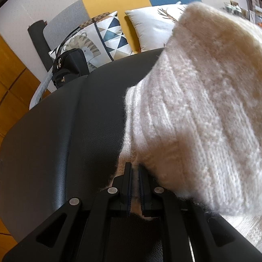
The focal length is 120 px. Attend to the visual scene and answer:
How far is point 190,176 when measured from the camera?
0.074 metres

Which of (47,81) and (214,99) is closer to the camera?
(214,99)

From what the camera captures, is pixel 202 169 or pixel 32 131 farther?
pixel 32 131

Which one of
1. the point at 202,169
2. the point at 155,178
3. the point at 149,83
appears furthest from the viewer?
the point at 149,83

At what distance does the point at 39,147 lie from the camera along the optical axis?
0.252 m

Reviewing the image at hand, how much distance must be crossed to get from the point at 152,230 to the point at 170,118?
11.6 centimetres

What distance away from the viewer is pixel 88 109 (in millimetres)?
243

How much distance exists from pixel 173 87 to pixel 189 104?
0.083ft

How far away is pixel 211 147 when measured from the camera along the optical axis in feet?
0.222

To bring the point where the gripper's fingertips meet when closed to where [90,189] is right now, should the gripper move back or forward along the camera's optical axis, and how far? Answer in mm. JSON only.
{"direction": "forward", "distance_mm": 30}

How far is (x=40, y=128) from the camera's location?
29.2cm

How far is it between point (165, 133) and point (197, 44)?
0.088 m

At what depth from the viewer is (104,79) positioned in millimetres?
277

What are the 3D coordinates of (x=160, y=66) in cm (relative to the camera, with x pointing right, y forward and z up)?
(3.2, 11.9, 7.0)

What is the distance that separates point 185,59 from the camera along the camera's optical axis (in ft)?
0.308

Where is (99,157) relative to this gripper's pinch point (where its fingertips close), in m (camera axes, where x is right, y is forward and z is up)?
(-0.051, 0.051, -0.002)

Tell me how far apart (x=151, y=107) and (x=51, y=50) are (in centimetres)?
98.4

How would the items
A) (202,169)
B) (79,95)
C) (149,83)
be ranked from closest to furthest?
(202,169) → (149,83) → (79,95)

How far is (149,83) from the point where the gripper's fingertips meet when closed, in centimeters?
9.4

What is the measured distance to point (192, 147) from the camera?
0.252 ft

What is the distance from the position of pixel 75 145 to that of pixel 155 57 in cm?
26.2

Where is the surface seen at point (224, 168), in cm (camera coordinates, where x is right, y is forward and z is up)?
(5.8, 5.9, -2.3)

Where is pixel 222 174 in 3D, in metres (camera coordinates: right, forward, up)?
(0.057, 0.058, -0.027)

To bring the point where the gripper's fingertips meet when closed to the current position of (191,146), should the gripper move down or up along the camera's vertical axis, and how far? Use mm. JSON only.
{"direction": "up", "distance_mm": 28}

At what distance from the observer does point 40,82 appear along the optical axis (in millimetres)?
1081

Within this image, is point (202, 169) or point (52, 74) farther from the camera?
point (52, 74)

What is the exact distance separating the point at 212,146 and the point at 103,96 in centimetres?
22.7
